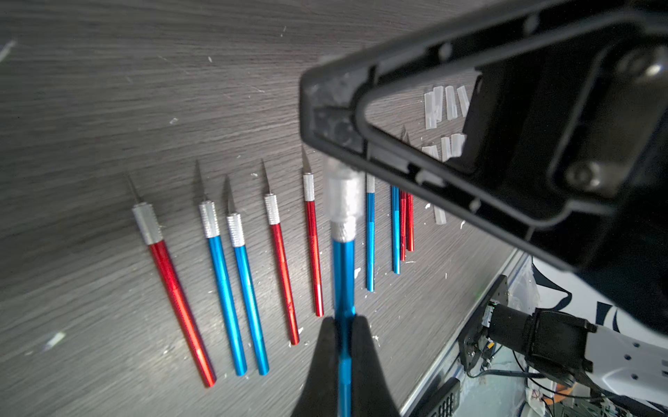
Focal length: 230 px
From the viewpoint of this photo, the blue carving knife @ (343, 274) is 0.08 meters away.
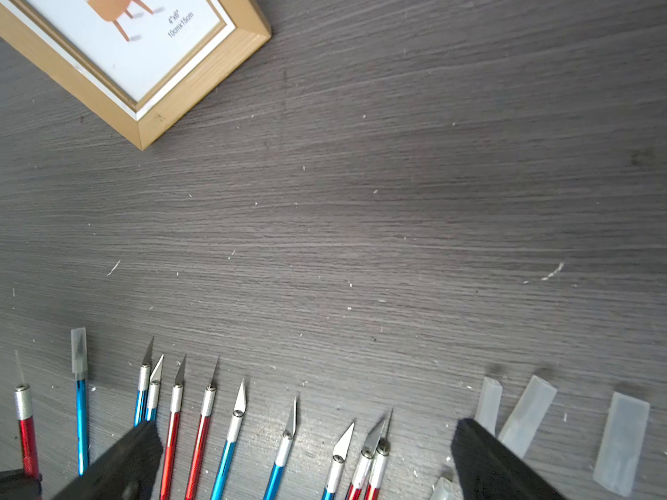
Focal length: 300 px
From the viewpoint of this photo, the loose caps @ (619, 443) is 0.15 meters away.
